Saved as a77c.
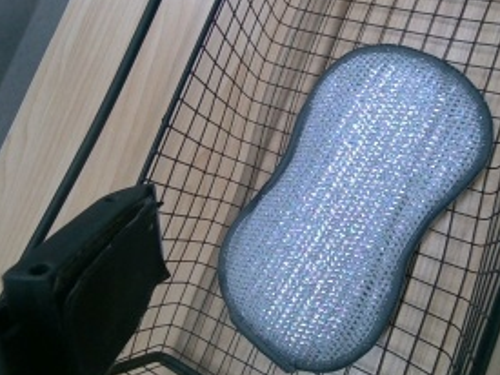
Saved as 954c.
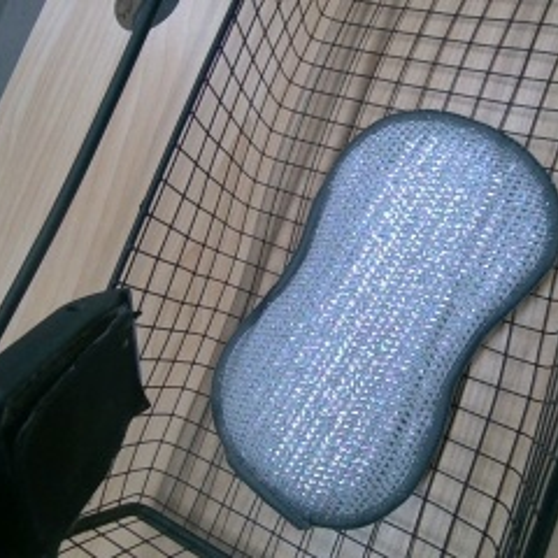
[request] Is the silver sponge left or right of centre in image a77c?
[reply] Right
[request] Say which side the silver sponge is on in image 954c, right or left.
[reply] Right
